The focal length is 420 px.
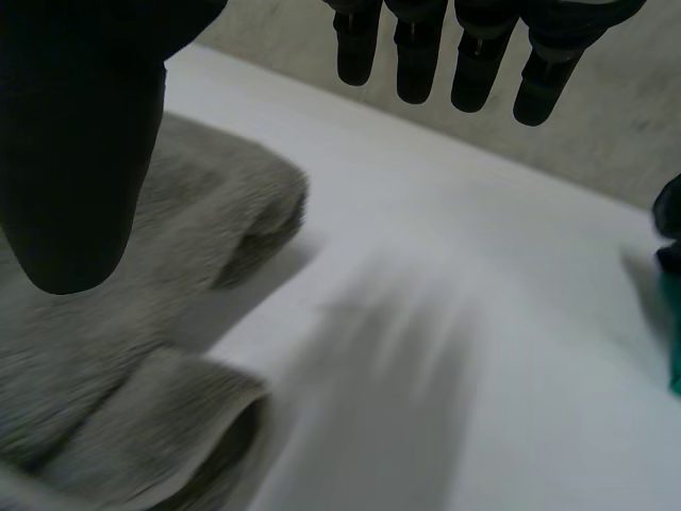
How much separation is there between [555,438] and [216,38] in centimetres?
87.6

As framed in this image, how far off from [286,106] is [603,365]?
51.1 centimetres

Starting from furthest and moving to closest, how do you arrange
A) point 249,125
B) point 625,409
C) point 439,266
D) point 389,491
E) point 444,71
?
point 444,71 → point 249,125 → point 439,266 → point 625,409 → point 389,491

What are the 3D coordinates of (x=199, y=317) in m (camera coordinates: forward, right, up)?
(0.239, -0.078, -0.037)

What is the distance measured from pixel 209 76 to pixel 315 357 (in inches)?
22.68

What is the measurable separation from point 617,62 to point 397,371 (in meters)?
0.560

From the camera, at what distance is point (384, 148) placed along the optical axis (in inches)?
21.87

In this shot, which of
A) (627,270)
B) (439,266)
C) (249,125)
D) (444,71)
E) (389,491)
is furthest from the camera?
(444,71)

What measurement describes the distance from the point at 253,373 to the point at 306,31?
27.07 inches

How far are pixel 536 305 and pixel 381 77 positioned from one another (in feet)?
1.687

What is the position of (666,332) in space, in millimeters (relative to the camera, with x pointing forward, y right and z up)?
(333, 265, -65)

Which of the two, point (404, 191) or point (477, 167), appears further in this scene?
point (477, 167)

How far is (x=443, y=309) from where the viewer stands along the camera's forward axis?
294mm

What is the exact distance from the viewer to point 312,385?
0.218 metres

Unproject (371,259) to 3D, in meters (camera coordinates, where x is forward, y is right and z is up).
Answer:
(0.327, 0.027, -0.006)

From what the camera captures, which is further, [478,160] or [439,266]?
[478,160]

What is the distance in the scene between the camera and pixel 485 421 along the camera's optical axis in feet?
0.733

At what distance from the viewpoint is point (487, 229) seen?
41.8cm

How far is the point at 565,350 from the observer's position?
28.6 cm

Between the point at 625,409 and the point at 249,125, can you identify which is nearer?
the point at 625,409

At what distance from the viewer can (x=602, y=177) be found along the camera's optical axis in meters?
0.612

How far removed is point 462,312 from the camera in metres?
0.296

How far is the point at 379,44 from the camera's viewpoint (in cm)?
68.5
